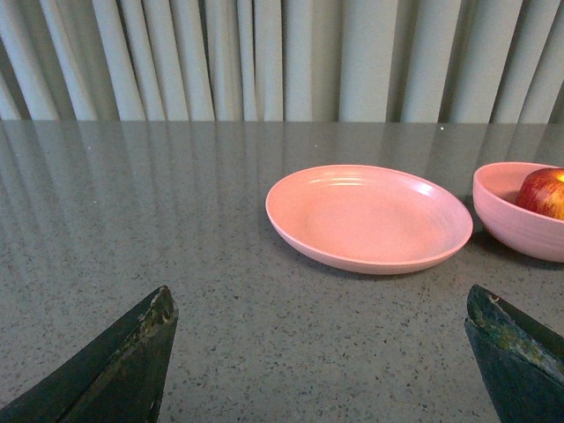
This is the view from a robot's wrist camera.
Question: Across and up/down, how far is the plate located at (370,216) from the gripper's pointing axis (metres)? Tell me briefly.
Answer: It's 0.08m to the right and 0.12m down.

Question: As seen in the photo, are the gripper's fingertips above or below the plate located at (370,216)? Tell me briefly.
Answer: The gripper's fingertips appear below the plate located at (370,216) in the photo.

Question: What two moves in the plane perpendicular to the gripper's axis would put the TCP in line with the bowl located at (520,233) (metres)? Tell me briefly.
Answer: It's 0.19m to the right and 0.08m down.

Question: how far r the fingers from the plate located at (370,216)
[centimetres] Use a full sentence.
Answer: The distance from the fingertips to the plate located at (370,216) is 28cm.

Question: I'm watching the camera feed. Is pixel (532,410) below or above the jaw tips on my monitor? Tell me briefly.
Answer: In the image, pixel (532,410) is below the jaw tips.

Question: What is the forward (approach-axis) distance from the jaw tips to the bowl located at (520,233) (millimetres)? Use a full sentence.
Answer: The axial distance from the jaws to the bowl located at (520,233) is 162mm.

